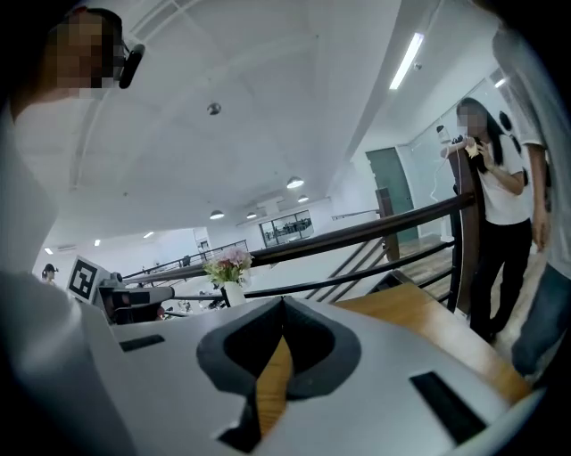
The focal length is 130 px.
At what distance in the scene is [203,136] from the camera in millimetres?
2205

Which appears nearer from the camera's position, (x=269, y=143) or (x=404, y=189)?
(x=404, y=189)

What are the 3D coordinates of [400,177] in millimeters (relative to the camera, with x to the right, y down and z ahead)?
(2626, -1210, 2406)

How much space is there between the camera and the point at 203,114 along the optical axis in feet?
5.609

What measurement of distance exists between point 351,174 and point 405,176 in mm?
1302

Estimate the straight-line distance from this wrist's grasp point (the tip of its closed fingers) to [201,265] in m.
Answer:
0.789

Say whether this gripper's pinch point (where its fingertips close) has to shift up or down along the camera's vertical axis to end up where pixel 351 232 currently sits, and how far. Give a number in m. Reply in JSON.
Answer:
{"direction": "up", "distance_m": 0.043}

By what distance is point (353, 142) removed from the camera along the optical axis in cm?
180.5

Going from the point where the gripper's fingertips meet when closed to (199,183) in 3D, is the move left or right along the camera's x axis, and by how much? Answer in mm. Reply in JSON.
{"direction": "left", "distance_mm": 2672}

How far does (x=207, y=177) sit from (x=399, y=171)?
5095 mm

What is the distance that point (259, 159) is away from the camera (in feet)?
11.875

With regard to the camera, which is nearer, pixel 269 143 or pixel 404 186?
pixel 404 186

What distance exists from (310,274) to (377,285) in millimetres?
1011

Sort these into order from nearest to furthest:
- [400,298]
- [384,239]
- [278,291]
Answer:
[400,298], [278,291], [384,239]

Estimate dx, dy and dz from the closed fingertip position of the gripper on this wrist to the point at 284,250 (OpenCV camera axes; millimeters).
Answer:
(5, 39, 504)

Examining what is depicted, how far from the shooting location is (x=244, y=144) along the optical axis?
286.3 centimetres

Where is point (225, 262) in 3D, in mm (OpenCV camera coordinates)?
(-245, 131, 525)

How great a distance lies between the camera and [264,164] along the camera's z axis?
3.900m

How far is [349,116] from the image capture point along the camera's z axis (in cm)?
139.7

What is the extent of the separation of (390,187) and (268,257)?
325.7cm

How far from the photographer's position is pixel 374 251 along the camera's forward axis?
1.774 meters

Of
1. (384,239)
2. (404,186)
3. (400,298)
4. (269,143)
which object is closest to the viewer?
(400,298)

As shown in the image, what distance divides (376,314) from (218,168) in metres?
4.266

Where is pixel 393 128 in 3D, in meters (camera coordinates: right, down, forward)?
(2.494, -2.356, 2.161)

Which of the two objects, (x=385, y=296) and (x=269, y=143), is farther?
(x=269, y=143)

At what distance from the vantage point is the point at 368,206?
2.596 metres

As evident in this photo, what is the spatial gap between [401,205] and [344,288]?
7.622 ft
